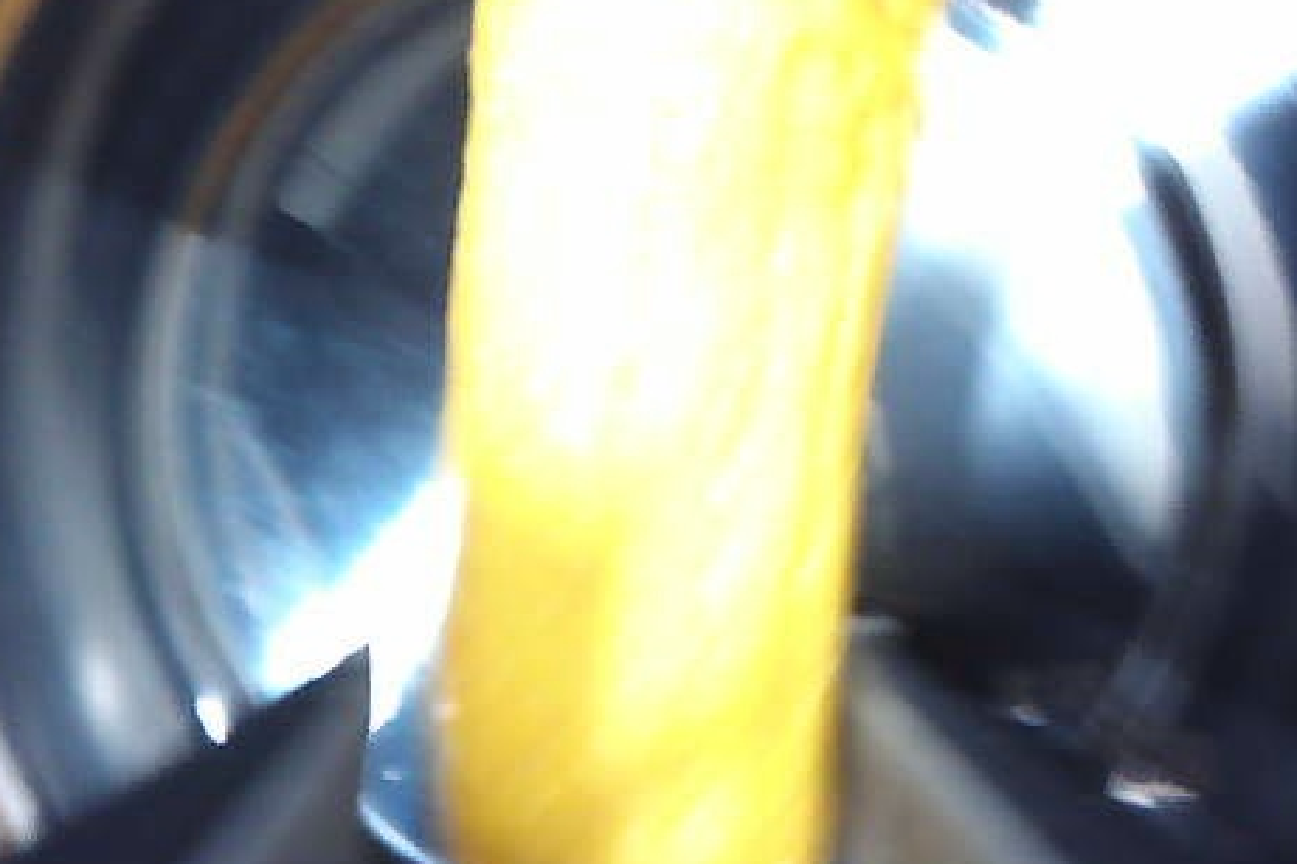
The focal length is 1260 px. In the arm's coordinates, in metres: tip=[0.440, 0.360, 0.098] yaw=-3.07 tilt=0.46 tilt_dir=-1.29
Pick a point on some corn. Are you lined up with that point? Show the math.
Corn: pixel (676, 339)
Where the gripper would land: (637, 711)
Error right in the image ≈ 0.004 m
Error up in the image ≈ 0.034 m
Image right, in the arm's axes = (cos(yaw), sin(yaw)) = (cos(-3.07), sin(-3.07)) = (-0.997, -0.072)
Image up, in the arm's axes = (-sin(yaw), cos(yaw)) = (0.072, -0.997)
Move = error right × image right + error up × image up = 0.004 × (-0.997, -0.072) + 0.034 × (0.072, -0.997) = (-0.002, -0.034) m
New position = tip + move = (0.440, 0.360) + (-0.002, -0.034) = (0.438, 0.326) m
Distance to move = √((-0.002)² + (-0.034)²) = 0.034 m
Lined up (within 0.02 m)? 0.034 ≥ 0.02, so no
